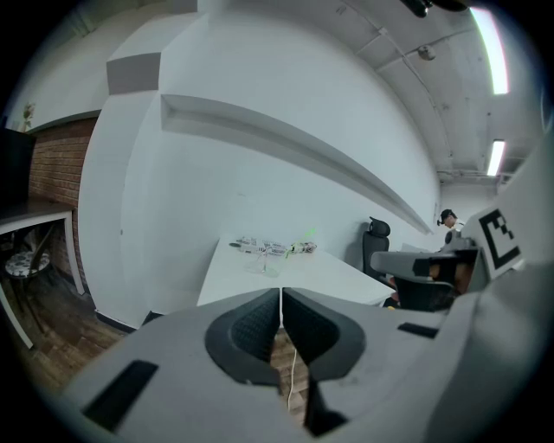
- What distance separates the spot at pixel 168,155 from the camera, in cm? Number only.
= 57.9
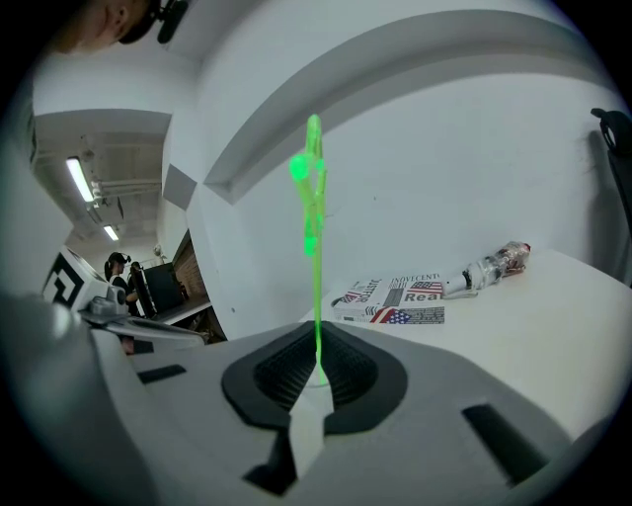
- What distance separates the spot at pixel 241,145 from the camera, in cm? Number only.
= 55.4
